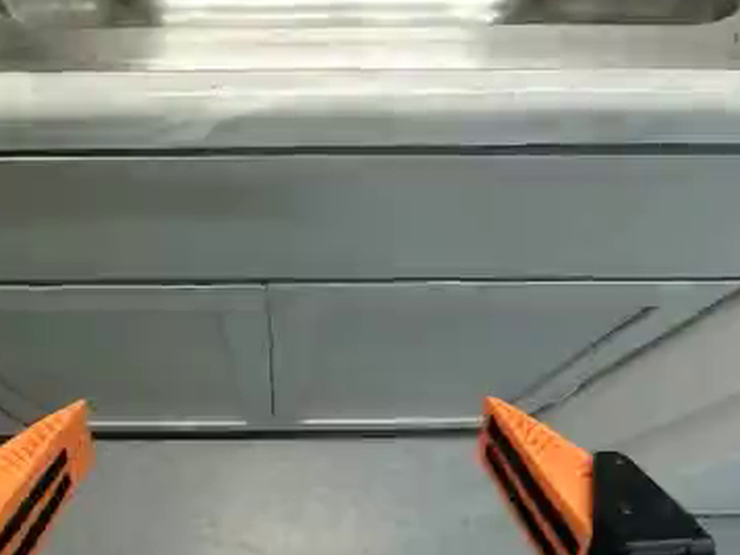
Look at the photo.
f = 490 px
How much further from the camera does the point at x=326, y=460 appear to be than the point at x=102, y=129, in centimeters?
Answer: roughly 70.1 cm
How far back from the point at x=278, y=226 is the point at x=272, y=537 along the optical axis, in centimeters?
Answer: roughly 51.1 cm
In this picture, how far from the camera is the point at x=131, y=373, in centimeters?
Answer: roughly 61.6 cm
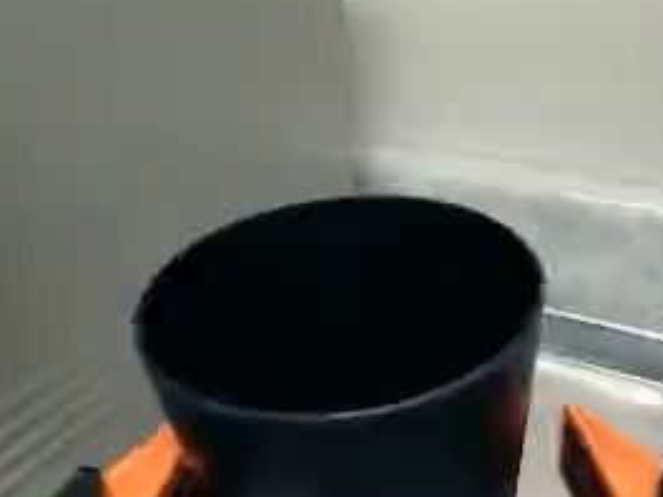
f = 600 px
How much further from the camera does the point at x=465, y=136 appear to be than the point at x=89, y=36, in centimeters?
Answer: roughly 18.6 cm
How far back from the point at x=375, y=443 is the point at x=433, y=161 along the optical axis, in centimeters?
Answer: roughly 31.3 cm
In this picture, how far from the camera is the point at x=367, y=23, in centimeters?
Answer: roughly 41.1 cm
